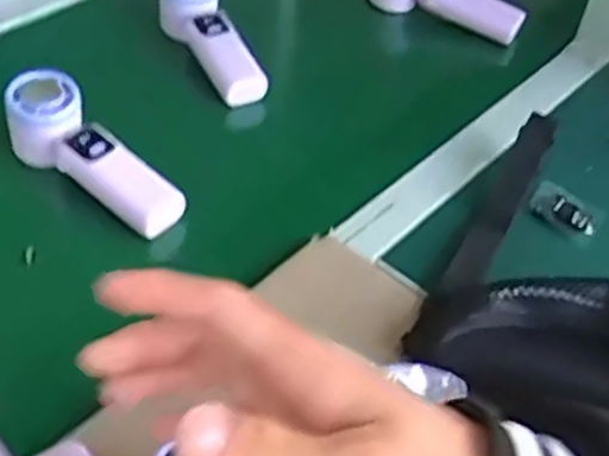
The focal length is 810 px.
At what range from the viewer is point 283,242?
88.0 cm

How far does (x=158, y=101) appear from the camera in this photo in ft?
2.755

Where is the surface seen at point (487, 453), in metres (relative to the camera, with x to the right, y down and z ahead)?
(0.060, 0.074, 0.270)

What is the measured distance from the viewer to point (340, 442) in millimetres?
250

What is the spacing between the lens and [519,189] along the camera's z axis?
0.657 m

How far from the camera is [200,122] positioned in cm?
85.0

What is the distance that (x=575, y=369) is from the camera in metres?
0.494

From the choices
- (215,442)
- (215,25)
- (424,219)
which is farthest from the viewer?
(215,25)

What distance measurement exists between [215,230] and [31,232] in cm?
19.3

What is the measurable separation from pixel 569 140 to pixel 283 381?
0.509 m

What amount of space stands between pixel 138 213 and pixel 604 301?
1.058 ft

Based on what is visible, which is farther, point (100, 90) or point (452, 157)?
point (100, 90)

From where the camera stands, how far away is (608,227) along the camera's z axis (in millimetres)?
655

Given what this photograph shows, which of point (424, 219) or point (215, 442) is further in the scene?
point (424, 219)

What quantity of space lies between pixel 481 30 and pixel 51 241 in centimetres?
48.6

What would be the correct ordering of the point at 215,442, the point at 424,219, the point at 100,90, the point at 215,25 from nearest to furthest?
the point at 215,442 → the point at 424,219 → the point at 215,25 → the point at 100,90

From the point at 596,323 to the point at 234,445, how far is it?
1.106 ft

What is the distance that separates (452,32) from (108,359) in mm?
640

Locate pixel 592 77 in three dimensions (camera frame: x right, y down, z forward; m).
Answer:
(0.283, -0.148, 0.807)

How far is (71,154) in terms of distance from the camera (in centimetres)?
60.6

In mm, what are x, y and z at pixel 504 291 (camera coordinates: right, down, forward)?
(126, 40, 518)

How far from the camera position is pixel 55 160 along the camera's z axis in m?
0.616

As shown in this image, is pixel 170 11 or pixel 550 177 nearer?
pixel 550 177
